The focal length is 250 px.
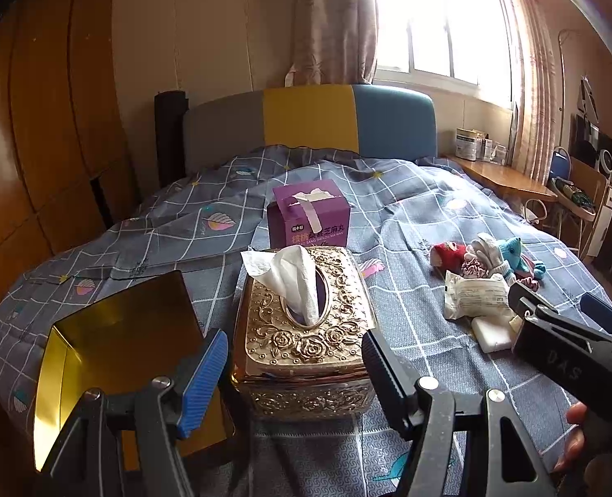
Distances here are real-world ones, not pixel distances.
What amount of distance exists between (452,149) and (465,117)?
241 millimetres

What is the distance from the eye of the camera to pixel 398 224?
538 mm

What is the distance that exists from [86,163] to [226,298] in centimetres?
115.8

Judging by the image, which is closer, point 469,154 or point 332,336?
point 332,336

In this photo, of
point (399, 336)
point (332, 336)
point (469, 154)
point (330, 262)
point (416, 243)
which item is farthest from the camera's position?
point (469, 154)

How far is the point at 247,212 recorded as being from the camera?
24.14 inches

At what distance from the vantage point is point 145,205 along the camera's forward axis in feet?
2.629

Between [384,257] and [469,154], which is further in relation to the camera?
[469,154]

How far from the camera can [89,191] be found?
871 mm

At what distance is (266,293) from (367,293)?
9.6cm

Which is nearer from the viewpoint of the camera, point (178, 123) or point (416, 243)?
point (416, 243)

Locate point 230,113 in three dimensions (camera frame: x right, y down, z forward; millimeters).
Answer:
(-315, -589, 946)

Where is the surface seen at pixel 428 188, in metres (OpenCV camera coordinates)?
(0.347, -0.172, 0.643)

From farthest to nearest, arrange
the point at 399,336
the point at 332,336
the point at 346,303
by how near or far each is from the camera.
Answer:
the point at 399,336, the point at 346,303, the point at 332,336

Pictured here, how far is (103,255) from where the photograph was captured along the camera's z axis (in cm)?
52.7

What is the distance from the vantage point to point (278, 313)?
0.205 meters

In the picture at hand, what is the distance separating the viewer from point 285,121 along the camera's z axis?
94.8 centimetres

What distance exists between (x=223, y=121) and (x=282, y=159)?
0.323 meters

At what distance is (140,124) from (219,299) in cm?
136.8

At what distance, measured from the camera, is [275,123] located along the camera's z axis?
951 mm

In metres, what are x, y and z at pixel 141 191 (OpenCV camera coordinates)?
(-1.019, -0.371, 1.313)

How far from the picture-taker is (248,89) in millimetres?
1075

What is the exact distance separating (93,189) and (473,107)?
216.3 cm
